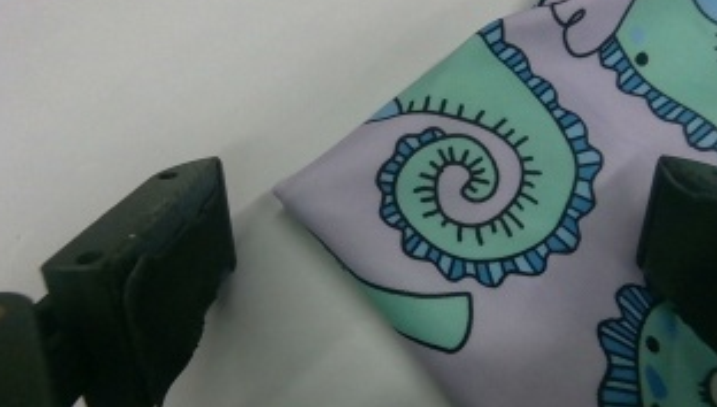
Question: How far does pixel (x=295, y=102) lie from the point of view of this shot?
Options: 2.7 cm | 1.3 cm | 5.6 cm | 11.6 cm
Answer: 11.6 cm

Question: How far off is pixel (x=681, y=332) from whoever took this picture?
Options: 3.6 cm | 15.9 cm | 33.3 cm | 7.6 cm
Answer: 7.6 cm

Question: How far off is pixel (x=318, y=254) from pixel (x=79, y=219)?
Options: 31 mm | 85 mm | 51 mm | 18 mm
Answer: 51 mm

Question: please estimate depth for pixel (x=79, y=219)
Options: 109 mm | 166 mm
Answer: 109 mm

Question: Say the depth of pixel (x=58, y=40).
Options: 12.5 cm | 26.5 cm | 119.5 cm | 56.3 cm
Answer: 12.5 cm

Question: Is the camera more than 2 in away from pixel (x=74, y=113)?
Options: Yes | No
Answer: Yes

